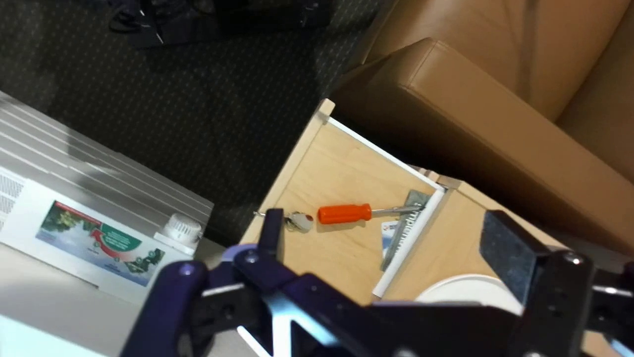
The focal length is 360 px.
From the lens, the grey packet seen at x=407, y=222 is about 64.5 centimeters away.
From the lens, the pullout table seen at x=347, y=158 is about 60.9 centimeters away.
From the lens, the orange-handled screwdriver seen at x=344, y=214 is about 60.3 centimeters away.
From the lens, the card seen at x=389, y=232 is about 64.4 centimeters away.
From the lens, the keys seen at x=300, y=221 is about 61.2 centimeters away.
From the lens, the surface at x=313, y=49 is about 122.1 centimeters away.
